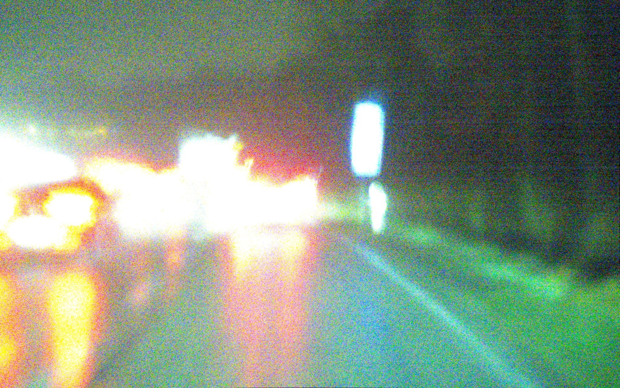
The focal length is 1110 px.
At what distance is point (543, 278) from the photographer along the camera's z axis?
14728mm

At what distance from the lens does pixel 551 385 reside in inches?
304

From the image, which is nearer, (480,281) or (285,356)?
(285,356)

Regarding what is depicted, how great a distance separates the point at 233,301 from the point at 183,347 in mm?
2929

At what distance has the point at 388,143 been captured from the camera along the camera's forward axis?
32.9 m

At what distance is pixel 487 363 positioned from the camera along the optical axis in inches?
338

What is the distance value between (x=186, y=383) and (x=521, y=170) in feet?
98.7

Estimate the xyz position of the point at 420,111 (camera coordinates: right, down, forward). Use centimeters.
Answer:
(336, -231, 3290)

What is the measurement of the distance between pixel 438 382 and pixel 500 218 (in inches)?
1139

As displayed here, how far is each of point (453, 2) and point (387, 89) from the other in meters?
3.18

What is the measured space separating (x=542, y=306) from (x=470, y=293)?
176 cm

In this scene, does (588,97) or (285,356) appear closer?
(285,356)

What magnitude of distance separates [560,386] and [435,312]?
4203 millimetres

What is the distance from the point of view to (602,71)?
29.3 meters

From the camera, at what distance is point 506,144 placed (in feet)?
118

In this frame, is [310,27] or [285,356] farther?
[310,27]

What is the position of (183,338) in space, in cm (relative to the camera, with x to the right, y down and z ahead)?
(-109, 129, 972)

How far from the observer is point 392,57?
32.6 meters

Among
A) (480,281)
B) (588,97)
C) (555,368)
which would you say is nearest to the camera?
(555,368)

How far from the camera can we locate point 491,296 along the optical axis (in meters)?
12.7

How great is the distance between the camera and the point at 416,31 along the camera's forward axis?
3258 cm

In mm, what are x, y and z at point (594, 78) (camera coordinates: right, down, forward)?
(7165, -2756, 27607)

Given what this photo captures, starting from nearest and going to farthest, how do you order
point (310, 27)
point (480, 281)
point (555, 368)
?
point (555, 368) < point (480, 281) < point (310, 27)
